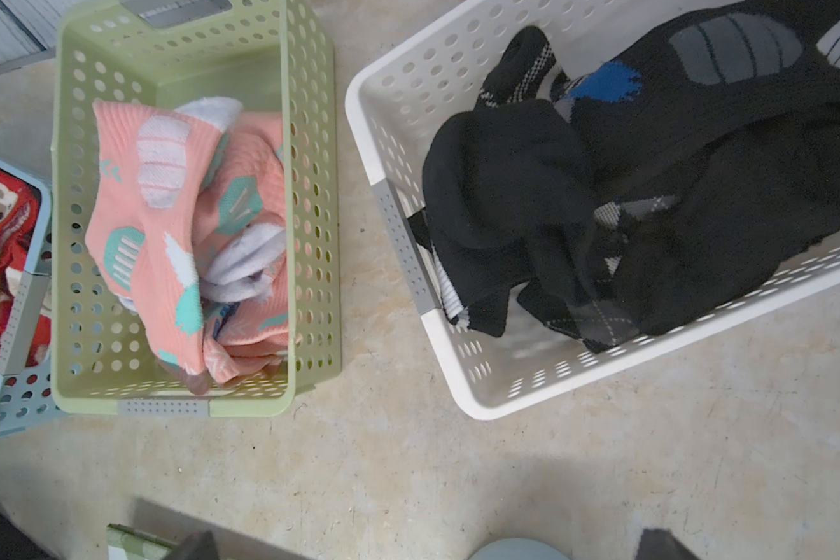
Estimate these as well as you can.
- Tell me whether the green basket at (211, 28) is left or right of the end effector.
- For the green basket at (211, 28), it's left.
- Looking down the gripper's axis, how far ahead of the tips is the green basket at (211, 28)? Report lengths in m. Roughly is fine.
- Estimated 0.35 metres.
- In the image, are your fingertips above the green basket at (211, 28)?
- No.
